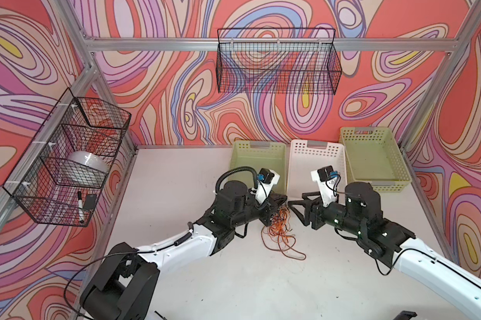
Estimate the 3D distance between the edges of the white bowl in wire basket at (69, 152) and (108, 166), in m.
0.115
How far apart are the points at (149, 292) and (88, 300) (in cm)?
9.6
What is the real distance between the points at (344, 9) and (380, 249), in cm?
73.6
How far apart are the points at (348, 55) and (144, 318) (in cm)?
98.2
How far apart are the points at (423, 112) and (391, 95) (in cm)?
14.9
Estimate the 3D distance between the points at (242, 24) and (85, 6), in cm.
46.6
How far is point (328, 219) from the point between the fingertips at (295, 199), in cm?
12.0
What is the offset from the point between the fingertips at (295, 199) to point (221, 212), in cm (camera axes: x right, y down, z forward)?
-18.9, 2.2, -10.2
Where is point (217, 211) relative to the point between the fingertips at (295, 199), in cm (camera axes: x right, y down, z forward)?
-19.9, 2.0, -9.6
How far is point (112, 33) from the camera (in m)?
0.903
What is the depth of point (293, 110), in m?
1.161
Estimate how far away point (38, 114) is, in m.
0.736
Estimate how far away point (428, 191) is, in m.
1.123
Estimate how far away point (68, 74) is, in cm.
86.0
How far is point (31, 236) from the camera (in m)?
0.710
